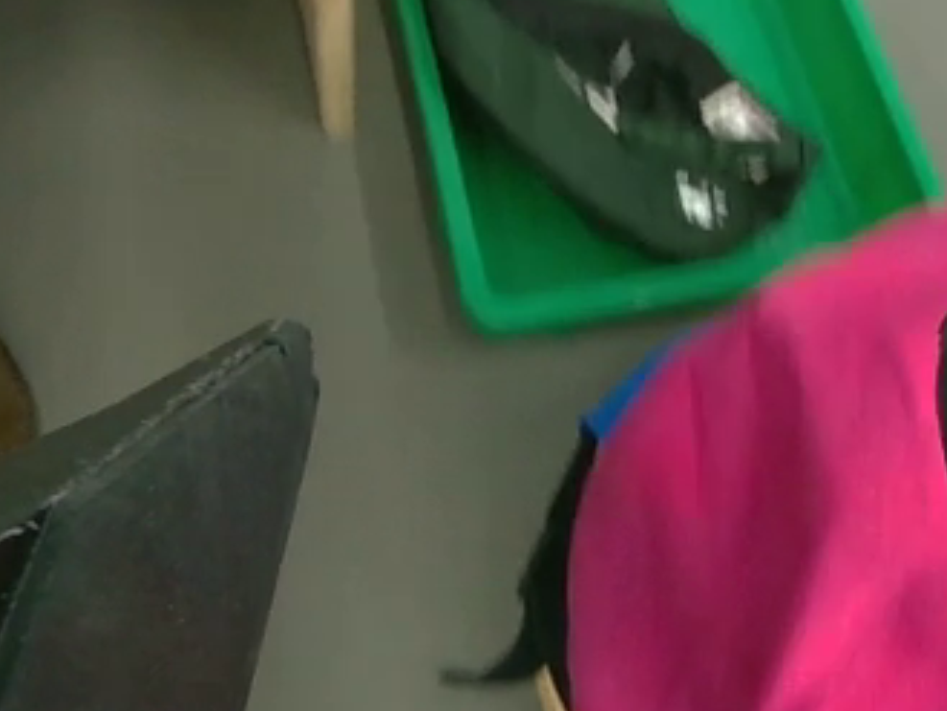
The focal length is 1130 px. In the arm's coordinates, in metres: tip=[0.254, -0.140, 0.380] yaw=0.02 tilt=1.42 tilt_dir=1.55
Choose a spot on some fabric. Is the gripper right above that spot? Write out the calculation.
Fabric: pixel (781, 649)
Going straight down, the gripper lands at: (403, 699)
Offset right in the picture: about 0.066 m
Offset up in the picture: about -0.017 m, after correcting for the viewing angle (in raw pixels, the point is above the landing spot)
Picture right, in the arm's axes = (cos(yaw), sin(yaw)) = (cos(0.02), sin(0.02)) = (1.000, 0.020)
Picture up, in the arm's axes = (-sin(yaw), cos(yaw)) = (-0.020, 1.000)
Move = offset right * picture right + offset up * picture up = 0.066 * (1.000, 0.020) + (-0.017) * (-0.020, 1.000) = (0.066, -0.016) m
New position = tip + move = (0.254, -0.140) + (0.066, -0.016) = (0.320, -0.156) m
Distance to move = sqrt(0.066^2 + (-0.016)^2) = 0.068 m
Lined up (within 0.02 m)? 0.068 >= 0.02, so no
